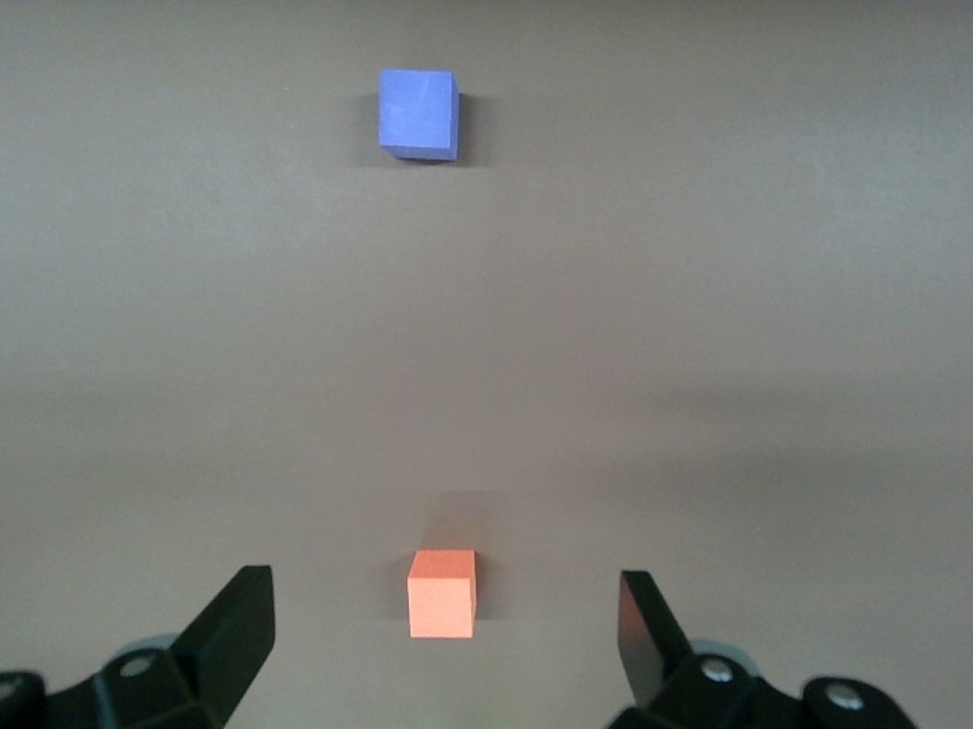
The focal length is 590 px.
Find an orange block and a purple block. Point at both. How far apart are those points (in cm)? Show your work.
Orange block: pixel (443, 594), depth ≈ 56.2 cm
Purple block: pixel (418, 114), depth ≈ 47.7 cm
Gap across the image ≈ 42.4 cm
Depth gap = 56.2 - 47.7 = 8.5 cm
Straight-line distance = √(gap across the image² + depth gap²) = √(42.4² + 8.5²) = 43.2 cm
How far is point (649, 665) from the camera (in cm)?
12.1
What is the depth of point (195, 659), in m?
0.112
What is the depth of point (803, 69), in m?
0.515
